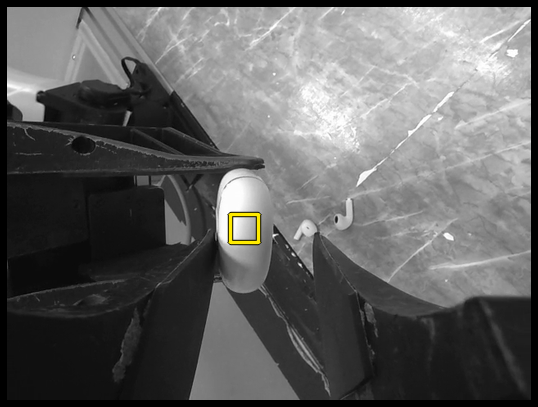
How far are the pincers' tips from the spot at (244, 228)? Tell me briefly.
Something like 0.021m.

